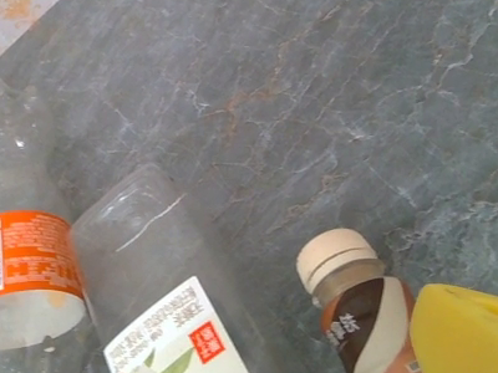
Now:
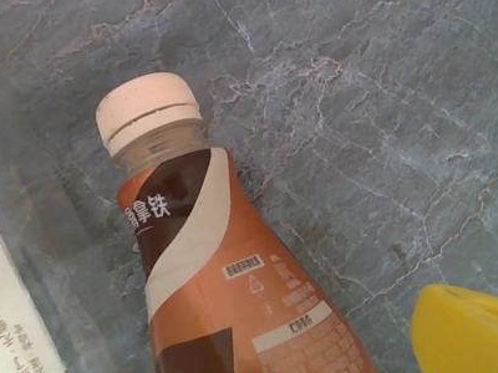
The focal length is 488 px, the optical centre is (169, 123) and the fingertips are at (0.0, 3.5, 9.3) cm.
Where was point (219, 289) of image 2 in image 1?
out of view
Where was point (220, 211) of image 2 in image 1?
[398, 323]
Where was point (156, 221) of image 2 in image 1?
[350, 336]
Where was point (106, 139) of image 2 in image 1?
[306, 282]
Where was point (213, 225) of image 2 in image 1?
[394, 334]
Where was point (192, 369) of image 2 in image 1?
out of view
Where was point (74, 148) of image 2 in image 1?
[286, 300]
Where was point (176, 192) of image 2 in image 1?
[361, 311]
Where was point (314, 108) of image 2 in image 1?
[483, 245]
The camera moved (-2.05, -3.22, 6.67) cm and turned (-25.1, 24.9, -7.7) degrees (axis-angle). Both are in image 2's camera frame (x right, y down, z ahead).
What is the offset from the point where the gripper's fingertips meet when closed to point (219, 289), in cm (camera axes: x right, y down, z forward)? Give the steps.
Match in image 1: out of view, so can't triangulate
Depth by eye ≈ 12.1 cm
Right of the camera = (x - centre x) * depth / focal length = (219 - 169) * 12.1 / 488 = 1.2 cm
Down from the camera = (y - centre y) * depth / focal length = (289 - 123) * 12.1 / 488 = 4.1 cm
Offset = (right, down, depth) - fingertips = (1.2, 4.1, 12.1) - (0.0, 3.5, 9.3) = (1.2, 0.6, 2.8) cm
Would the fingertips close on that exact spot? no
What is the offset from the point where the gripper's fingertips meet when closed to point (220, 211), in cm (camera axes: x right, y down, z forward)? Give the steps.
Match in image 1: (398, 323)
Lens distortion: small
With the camera's turn undone = (398, 323) rotated by (25.1, -24.9, 7.7) degrees = (150, 101)
Shift in y = 101 - 211 = -110 px
Pixels from centre = 101 - 123 = -22 px
Depth = (focal length * move down - pixels from centre * move ahead) / shift = (488 * (-3.22) - (-22) * 6.67) / (-110) = (-1571.36 - (-146.74)) / (-110) = -1424.62 / (-110) = 13.0 cm
Right of the camera = (x - centre x) * depth / focal length = (220 - 169) * 13.0 / 488 = 1.4 cm
Down from the camera = (y - centre y) * depth / focal length = (211 - 123) * 13.0 / 488 = 2.3 cm
Offset = (right, down, depth) - fingertips = (1.4, 2.3, 13.0) - (0.0, 3.5, 9.3) = (1.4, -1.2, 3.7) cm
Would the fingertips close on that exact spot? no
